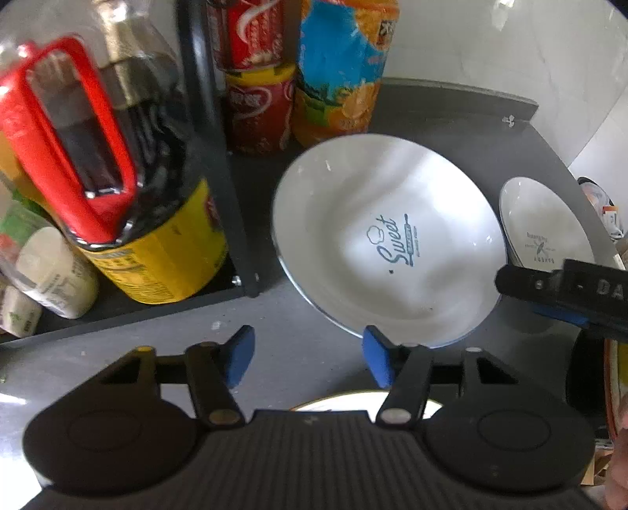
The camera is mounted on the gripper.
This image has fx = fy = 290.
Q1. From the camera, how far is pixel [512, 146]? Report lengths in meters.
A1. About 0.356 m from the camera.

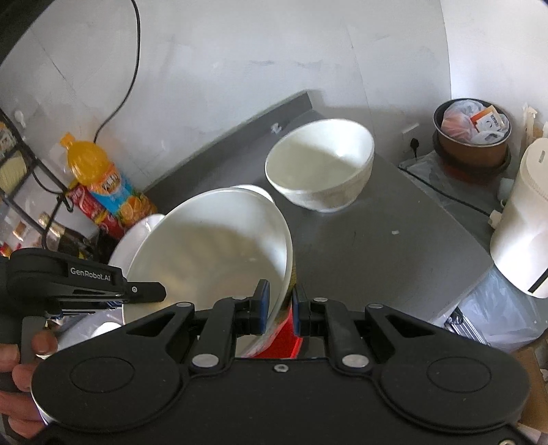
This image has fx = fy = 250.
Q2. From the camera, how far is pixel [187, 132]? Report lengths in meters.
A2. About 0.503 m from the camera.

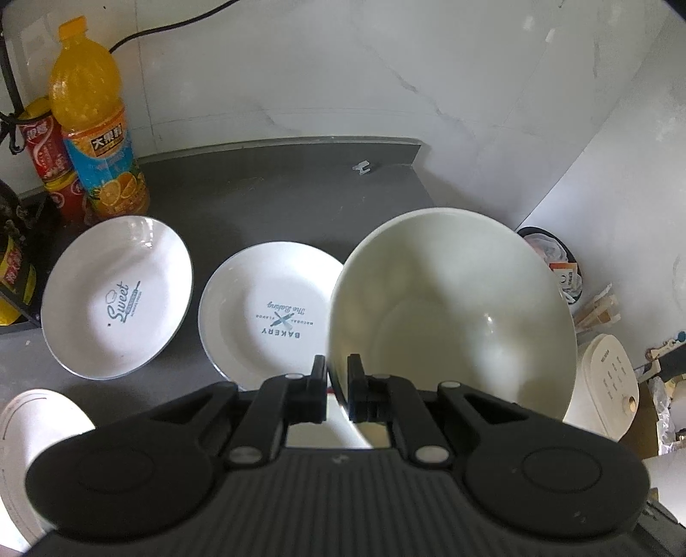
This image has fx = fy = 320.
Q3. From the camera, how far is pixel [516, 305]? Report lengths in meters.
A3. About 0.185 m from the camera.

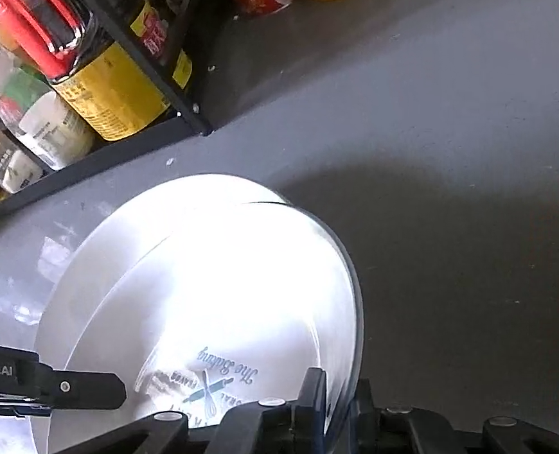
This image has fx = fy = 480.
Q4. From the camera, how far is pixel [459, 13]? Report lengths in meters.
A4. About 0.321 m from the camera.

